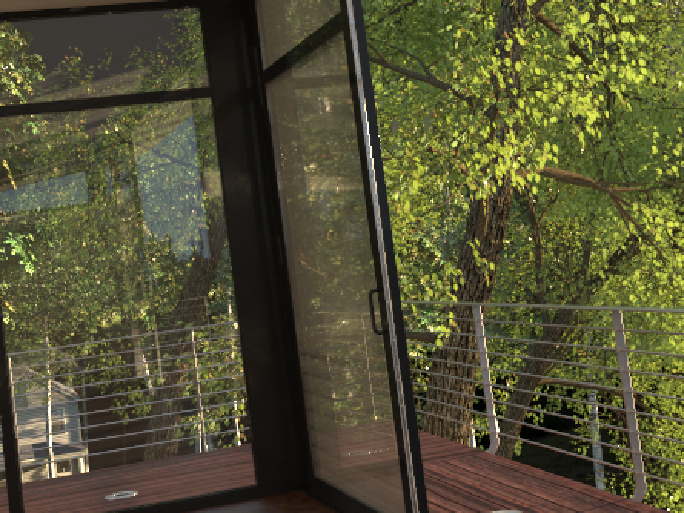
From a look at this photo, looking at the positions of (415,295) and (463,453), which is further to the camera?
(415,295)

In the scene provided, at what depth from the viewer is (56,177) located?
6.58 meters

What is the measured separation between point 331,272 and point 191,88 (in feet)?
5.00

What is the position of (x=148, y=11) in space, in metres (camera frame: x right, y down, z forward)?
(-0.96, -1.22, 6.70)

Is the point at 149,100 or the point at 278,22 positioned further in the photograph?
the point at 149,100

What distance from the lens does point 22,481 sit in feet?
21.4

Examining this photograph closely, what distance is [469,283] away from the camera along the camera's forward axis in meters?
10.3

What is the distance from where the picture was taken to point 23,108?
21.4 feet

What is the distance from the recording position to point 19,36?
654cm

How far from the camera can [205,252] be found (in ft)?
22.2

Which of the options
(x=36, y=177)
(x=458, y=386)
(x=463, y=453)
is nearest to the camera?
(x=36, y=177)

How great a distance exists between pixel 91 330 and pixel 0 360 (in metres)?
0.43

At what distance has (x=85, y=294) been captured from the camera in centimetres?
660

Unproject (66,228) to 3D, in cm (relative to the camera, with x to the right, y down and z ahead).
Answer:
(-132, -14, 659)

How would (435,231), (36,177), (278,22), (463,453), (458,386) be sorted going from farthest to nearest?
1. (435,231)
2. (458,386)
3. (463,453)
4. (36,177)
5. (278,22)

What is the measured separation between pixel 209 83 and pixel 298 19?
116 cm

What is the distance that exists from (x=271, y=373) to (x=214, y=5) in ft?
6.11

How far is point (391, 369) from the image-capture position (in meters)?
5.04

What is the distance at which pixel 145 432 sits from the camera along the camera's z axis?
6.66m

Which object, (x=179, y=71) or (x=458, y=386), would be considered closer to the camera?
(x=179, y=71)

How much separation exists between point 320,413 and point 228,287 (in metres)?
0.89

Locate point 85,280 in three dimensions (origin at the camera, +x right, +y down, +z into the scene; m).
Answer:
(-1.23, 0.11, 6.60)

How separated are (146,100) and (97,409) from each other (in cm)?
150
